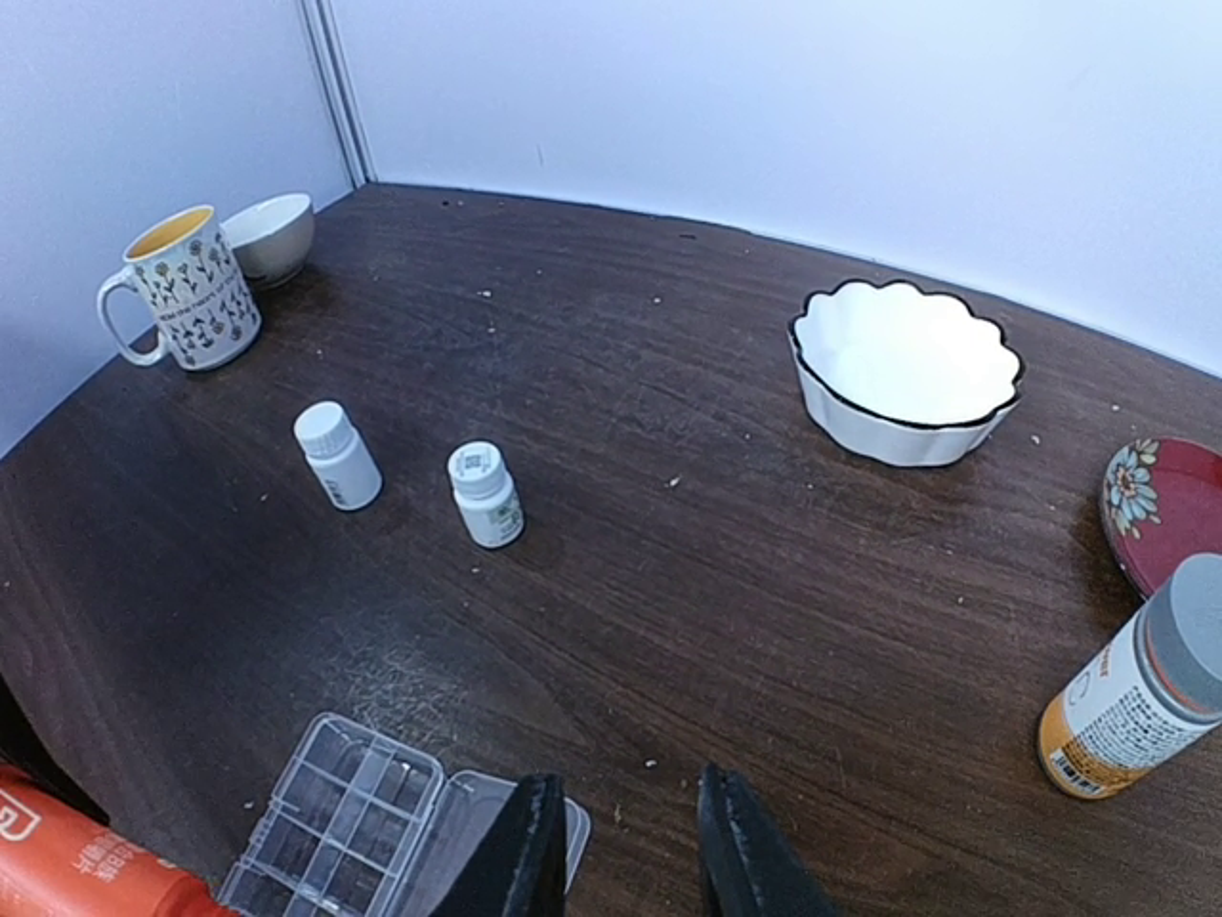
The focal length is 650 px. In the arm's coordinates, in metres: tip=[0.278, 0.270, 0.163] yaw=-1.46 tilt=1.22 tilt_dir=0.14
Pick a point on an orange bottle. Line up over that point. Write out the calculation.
Orange bottle: pixel (125, 877)
Going straight down, the gripper lands at: (668, 905)
Gap right in the picture ≈ -0.151 m
Gap up in the picture ≈ -0.026 m, ignoring height (the point only appears above the landing spot because of the viewpoint)
Picture right, in the arm's axes = (cos(yaw), sin(yaw)) = (cos(-1.46), sin(-1.46)) = (0.111, -0.994)
Picture up, in the arm's axes = (-sin(yaw), cos(yaw)) = (0.994, 0.111)
Move = gap right * picture right + gap up * picture up = -0.151 * (0.111, -0.994) + (-0.026) * (0.994, 0.111) = (-0.043, 0.147) m
Goal = tip + move = (0.278, 0.270) + (-0.043, 0.147) = (0.235, 0.417) m
Length of the move = sqrt((-0.043)^2 + 0.147^2) = 0.153 m
Lined up before moving (within 0.02 m)? 0.153 >= 0.02, so no
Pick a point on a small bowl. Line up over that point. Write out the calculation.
Small bowl: pixel (909, 377)
Going straight down, the gripper lands at: (668, 905)
Gap right in the picture ≈ 0.165 m
Gap up in the picture ≈ 0.273 m
Picture right, in the arm's axes = (cos(yaw), sin(yaw)) = (cos(-1.46), sin(-1.46)) = (0.111, -0.994)
Picture up, in the arm's axes = (-sin(yaw), cos(yaw)) = (0.994, 0.111)
Move = gap right * picture right + gap up * picture up = 0.165 * (0.111, -0.994) + 0.273 * (0.994, 0.111) = (0.290, -0.134) m
Goal = tip + move = (0.278, 0.270) + (0.290, -0.134) = (0.568, 0.136) m
Length of the move = sqrt(0.290^2 + (-0.134)^2) = 0.319 m
Lined up before moving (within 0.02 m)? 0.319 >= 0.02, so no
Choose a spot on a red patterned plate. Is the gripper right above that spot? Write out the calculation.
Red patterned plate: pixel (1159, 501)
Going straight down, the gripper lands at: (668, 905)
Gap right in the picture ≈ 0.300 m
Gap up in the picture ≈ 0.159 m
Picture right, in the arm's axes = (cos(yaw), sin(yaw)) = (cos(-1.46), sin(-1.46)) = (0.111, -0.994)
Picture up, in the arm's axes = (-sin(yaw), cos(yaw)) = (0.994, 0.111)
Move = gap right * picture right + gap up * picture up = 0.300 * (0.111, -0.994) + 0.159 * (0.994, 0.111) = (0.191, -0.281) m
Goal = tip + move = (0.278, 0.270) + (0.191, -0.281) = (0.469, -0.011) m
Length of the move = sqrt(0.191^2 + (-0.281)^2) = 0.340 m
Lined up (within 0.02 m)? 0.340 >= 0.02, so no
